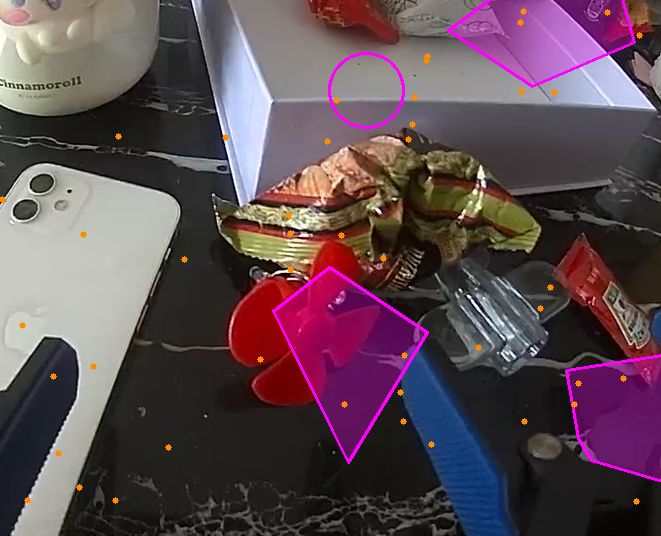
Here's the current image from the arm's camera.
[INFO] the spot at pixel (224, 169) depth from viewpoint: 8 in
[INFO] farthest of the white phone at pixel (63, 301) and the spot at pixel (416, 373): The white phone at pixel (63, 301)
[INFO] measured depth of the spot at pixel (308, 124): 6 in
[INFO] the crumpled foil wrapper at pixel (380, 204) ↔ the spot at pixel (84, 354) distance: 4 in
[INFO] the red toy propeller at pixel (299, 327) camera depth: 6 in
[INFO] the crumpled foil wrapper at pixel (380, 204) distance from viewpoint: 6 in
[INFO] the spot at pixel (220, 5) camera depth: 8 in
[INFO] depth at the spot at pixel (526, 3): 12 in
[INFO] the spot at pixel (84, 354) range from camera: 6 in
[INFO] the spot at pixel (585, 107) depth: 8 in
